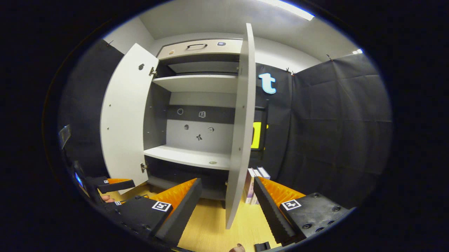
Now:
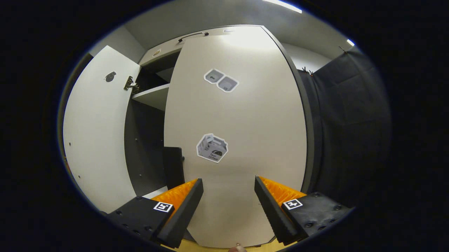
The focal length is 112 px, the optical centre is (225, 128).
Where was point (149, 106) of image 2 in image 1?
[161, 87]
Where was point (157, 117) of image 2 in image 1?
[165, 94]
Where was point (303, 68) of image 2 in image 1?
[287, 69]
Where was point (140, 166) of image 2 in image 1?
[150, 125]
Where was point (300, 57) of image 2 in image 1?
[289, 58]
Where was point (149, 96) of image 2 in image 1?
[164, 81]
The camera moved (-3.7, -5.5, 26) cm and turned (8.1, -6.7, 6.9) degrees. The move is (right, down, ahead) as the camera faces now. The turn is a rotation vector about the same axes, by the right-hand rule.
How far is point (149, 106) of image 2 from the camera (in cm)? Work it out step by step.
Same point in image 1: (161, 87)
Lens distortion: too large to triangulate
Estimated depth ≈ 37.9 cm
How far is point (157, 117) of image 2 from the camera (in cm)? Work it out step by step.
Same point in image 1: (165, 94)
Lens distortion: too large to triangulate
Estimated depth ≈ 43.3 cm
